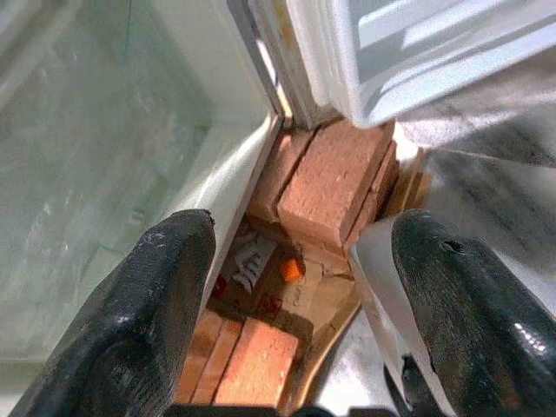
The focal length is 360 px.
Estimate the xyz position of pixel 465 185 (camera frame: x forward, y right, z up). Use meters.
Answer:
(0.641, 0.336, 0.039)

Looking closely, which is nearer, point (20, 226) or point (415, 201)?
point (20, 226)

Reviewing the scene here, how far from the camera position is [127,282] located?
0.207 ft

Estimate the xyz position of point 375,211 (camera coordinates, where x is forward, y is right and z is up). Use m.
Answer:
(0.568, 0.151, -0.008)

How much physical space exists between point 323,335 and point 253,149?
30.5 centimetres

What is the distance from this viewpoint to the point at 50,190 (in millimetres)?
332

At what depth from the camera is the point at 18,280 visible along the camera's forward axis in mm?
318

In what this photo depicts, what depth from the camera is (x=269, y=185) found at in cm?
48.5

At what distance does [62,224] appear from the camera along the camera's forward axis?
35.1 centimetres

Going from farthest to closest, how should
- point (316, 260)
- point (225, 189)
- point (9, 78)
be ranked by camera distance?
point (316, 260)
point (225, 189)
point (9, 78)

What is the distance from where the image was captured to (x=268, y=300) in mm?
619

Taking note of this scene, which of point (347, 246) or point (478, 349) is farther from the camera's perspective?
point (347, 246)

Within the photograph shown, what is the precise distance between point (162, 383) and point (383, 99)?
340 millimetres

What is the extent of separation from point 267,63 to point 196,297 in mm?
362

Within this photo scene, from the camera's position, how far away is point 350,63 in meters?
0.294

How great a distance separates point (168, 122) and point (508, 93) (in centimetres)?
66.8

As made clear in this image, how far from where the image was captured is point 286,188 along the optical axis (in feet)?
1.586

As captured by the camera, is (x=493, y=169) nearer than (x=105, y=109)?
No

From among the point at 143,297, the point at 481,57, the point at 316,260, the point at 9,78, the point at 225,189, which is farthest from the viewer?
the point at 316,260

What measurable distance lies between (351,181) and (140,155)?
0.271 meters

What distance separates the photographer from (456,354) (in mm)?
70

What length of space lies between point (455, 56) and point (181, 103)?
32.6 cm

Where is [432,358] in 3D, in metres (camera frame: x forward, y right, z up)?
(0.080, 0.035, -0.035)
